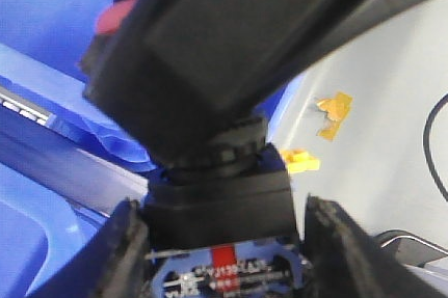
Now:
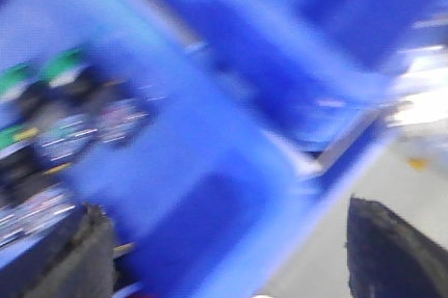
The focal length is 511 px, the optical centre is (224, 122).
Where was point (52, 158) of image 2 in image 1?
out of view
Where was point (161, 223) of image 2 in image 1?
[17, 288]
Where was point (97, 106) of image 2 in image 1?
out of view
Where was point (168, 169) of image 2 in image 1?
[12, 232]
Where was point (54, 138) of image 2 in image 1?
out of view
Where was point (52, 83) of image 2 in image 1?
out of view
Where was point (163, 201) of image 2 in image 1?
[14, 266]
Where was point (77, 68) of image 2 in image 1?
out of view
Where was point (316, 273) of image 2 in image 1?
hidden
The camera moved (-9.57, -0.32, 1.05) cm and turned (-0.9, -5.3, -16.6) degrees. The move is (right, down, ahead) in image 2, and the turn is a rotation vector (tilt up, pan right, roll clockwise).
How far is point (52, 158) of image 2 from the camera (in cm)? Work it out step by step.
Same point in image 1: out of view, so can't triangulate
Depth ≈ 36.0 cm
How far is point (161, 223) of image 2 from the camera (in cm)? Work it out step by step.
Same point in image 1: (17, 288)
Lens distortion: small
Corrected for the turn = (17, 288) rotated by (0.9, 5.3, 16.6) degrees = (35, 217)
Disparity in x = 35 - 161 = -126 px
Pixels from centre = 35 - 224 = -189 px
Depth = (focal length · move right - pixels from centre · move ahead) / disparity = (511 · (-9.57) - (-189) · 1.05) / (-126) = (-4890.27 - (-198.45)) / (-126) = -4691.82 / (-126) = 37.2 cm
